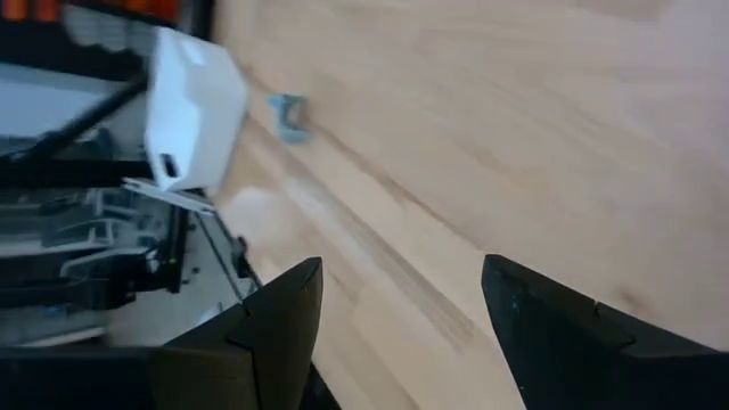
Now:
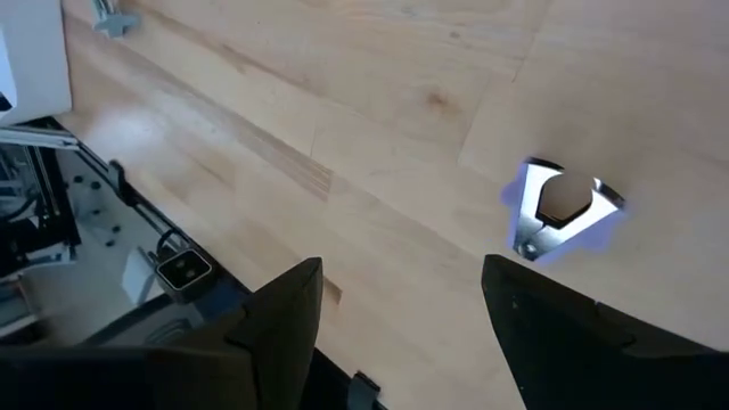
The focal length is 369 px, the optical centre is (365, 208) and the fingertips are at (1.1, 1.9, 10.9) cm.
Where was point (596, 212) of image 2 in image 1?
out of view
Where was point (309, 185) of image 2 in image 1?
[445, 330]
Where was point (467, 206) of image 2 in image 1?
out of view
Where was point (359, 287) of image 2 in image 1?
out of view
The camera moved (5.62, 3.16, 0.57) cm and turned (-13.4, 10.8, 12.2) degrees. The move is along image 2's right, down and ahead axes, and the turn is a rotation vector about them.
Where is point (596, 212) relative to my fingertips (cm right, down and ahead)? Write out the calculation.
In image 1: out of view, so can't triangulate
Depth by eye ~ 14.8 cm
Right of the camera = (x - centre x) * depth / focal length = (596 - 365) * 14.8 / 369 = 9.3 cm
Down from the camera = (y - centre y) * depth / focal length = (212 - 208) * 14.8 / 369 = 0.2 cm
From the fingertips = (right, down, depth) - fingertips = (9.3, 0.2, 14.8) - (1.1, 1.9, 10.9) = (8.2, -1.7, 3.9) cm
Between the fingers? no
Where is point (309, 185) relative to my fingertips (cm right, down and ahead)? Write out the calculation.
In image 1: (445, 330)
Lens distortion: small
Without the rotation = (445, 330) rotated by (13.4, -10.8, -12.2) degrees = (386, 227)
Shift in x = 386 - 309 = 77 px
Pixels from centre = 386 - 365 = 21 px
Depth = (focal length * move right - pixels from centre * move ahead) / shift = (369 * 5.62 - 21 * 0.57) / 77 = (2073.78 - 11.97) / 77 = 2061.81 / 77 = 26.8 cm
Right of the camera = (x - centre x) * depth / focal length = (309 - 365) * 26.8 / 369 = -4.1 cm
Down from the camera = (y - centre y) * depth / focal length = (185 - 208) * 26.8 / 369 = -1.7 cm
From the fingertips = (right, down, depth) - fingertips = (-4.1, -1.7, 26.8) - (1.1, 1.9, 10.9) = (-5.2, -3.6, 15.9) cm
Between the fingers? no
